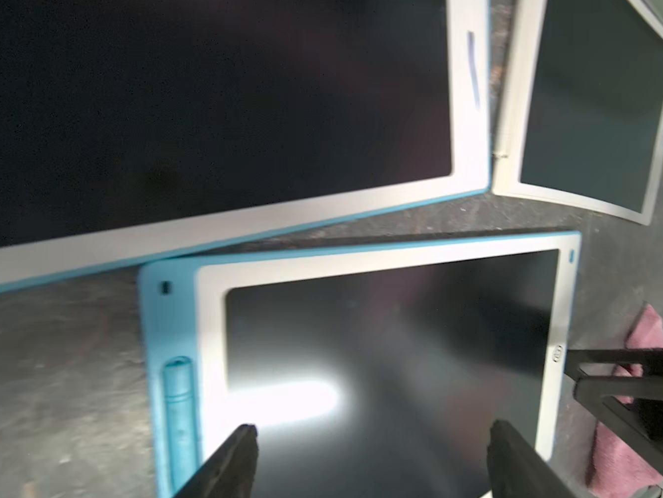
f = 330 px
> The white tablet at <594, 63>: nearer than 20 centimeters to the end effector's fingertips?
No
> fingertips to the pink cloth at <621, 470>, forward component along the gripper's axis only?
14.5 centimeters or so.
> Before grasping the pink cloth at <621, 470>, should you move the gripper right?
Yes
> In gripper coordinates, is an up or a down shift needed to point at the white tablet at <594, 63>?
Move the gripper up.
